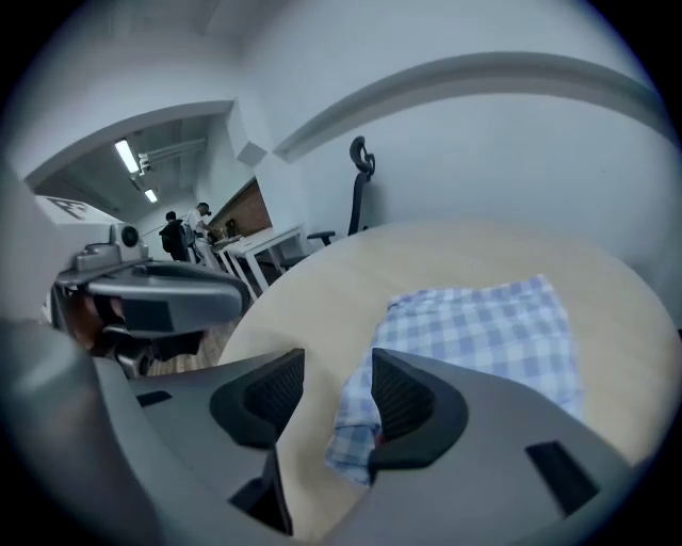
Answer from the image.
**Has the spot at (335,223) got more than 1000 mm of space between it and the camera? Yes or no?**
Yes

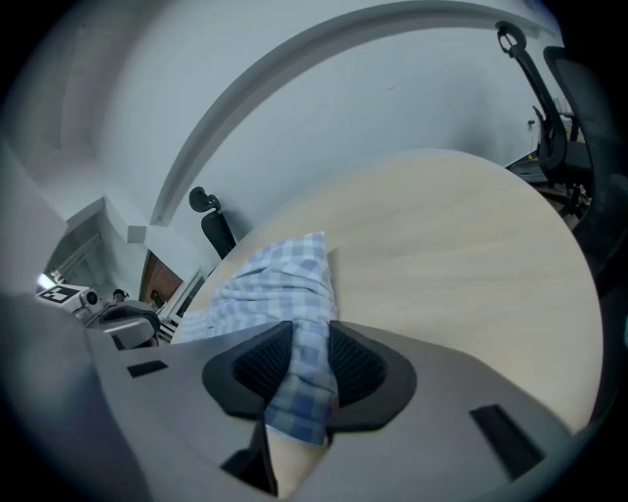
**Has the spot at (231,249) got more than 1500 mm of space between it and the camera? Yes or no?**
No

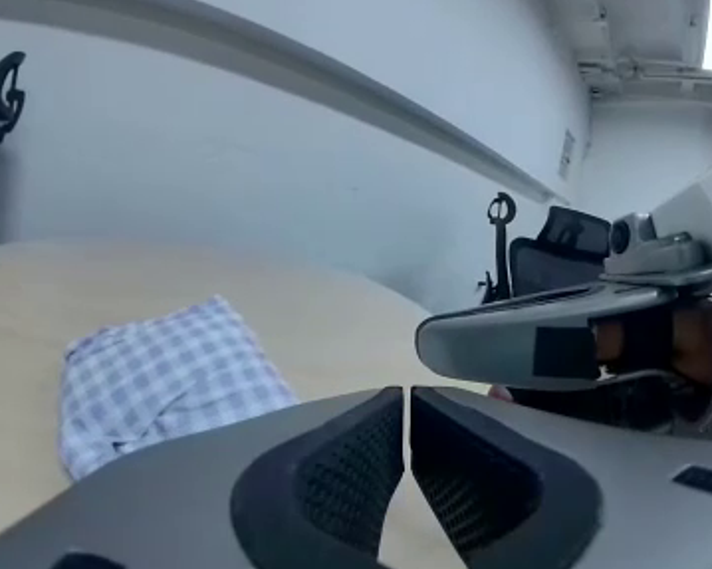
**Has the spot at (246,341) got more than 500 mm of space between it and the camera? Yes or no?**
No

